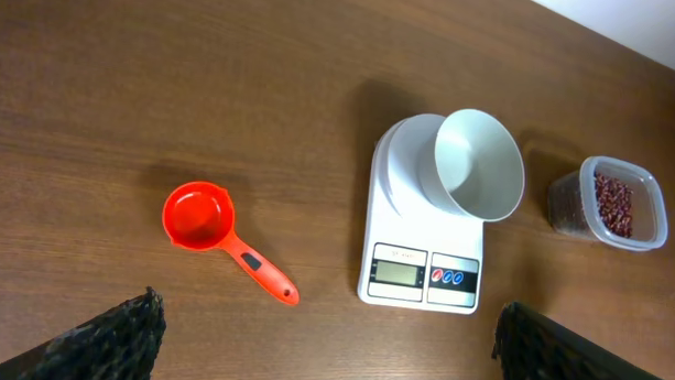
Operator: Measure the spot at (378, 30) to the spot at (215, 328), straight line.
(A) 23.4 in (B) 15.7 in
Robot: (B)
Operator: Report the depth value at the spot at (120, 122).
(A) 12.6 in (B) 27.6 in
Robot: (A)
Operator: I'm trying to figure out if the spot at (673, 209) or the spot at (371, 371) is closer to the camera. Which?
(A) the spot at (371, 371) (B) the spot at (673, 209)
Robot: (A)
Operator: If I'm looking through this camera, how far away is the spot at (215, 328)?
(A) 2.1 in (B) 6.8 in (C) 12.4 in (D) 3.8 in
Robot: (C)
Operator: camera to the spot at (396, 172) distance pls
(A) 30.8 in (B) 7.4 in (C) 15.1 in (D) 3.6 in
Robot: (C)
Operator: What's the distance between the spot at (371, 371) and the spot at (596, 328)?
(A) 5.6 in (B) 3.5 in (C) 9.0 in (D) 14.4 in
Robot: (D)
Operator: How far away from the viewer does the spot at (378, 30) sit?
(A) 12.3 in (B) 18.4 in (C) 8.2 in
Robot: (B)
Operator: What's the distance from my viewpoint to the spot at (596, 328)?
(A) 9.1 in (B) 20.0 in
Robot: (B)
